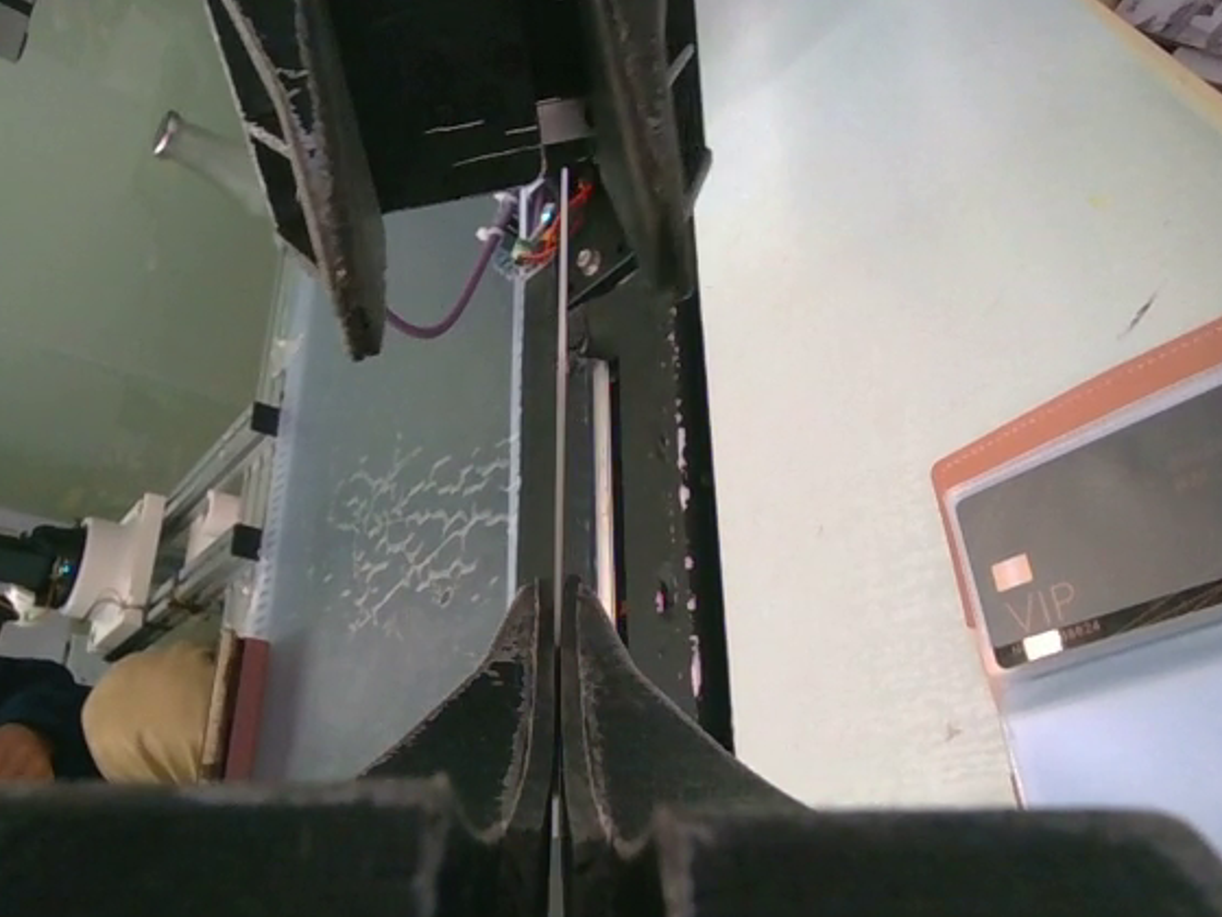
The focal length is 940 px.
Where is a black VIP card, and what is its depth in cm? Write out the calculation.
Pixel: (1168, 518)
Edge pixels: (1117, 430), (1174, 616)
Apparent size = √((1174 − 1117)² + (616 − 430)²) = 195 px
True size ≈ 5.3 cm
Depth = focal length × true size ÷ apparent size = 940 × 5.3 ÷ 195 = 25.5 cm
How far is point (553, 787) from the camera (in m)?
0.07
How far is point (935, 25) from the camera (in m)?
0.36
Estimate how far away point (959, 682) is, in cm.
28.4
